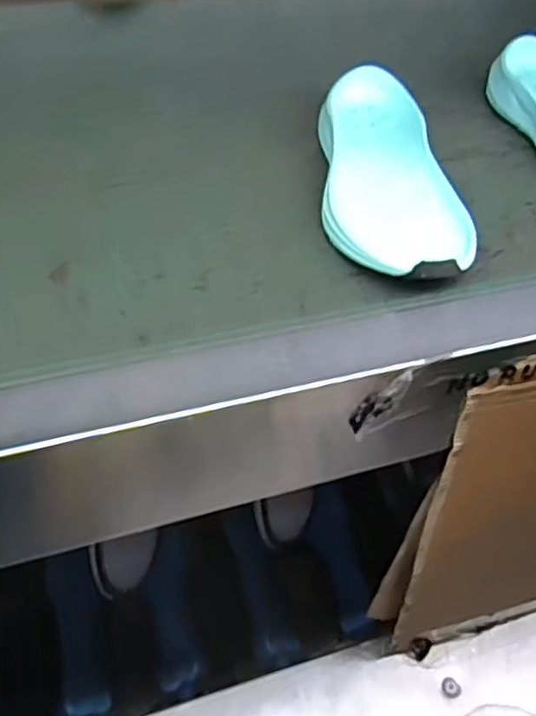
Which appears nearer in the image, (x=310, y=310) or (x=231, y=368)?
(x=231, y=368)

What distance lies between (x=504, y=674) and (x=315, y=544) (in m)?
0.227

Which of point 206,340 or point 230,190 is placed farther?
point 230,190

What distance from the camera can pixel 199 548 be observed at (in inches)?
29.68

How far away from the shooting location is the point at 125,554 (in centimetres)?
73.7

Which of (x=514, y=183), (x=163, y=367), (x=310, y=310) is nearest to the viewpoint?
(x=163, y=367)

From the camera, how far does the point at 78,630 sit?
2.304 feet

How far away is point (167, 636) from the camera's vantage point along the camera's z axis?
71.5 centimetres

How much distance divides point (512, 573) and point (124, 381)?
72.9 centimetres

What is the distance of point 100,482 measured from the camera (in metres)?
0.740

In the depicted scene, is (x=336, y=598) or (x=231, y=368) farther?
(x=336, y=598)

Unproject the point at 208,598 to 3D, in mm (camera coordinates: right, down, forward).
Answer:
(-62, 252, 733)

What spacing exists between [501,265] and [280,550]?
1.518ft

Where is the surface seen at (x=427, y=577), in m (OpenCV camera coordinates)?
(0.209, 0.285, 0.895)

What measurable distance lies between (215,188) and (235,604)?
1.555 feet

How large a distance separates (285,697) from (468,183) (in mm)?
475

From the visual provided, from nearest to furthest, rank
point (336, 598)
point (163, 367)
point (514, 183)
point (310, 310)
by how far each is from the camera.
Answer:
point (163, 367) → point (310, 310) → point (514, 183) → point (336, 598)

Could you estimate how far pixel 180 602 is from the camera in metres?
0.731

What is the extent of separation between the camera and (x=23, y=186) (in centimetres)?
42.9

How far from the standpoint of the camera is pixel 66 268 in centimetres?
38.7

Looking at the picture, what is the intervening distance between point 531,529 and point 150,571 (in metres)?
0.482

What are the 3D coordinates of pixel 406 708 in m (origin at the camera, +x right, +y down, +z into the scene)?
(0.125, 0.313, 0.622)

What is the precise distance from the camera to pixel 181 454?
0.765 meters
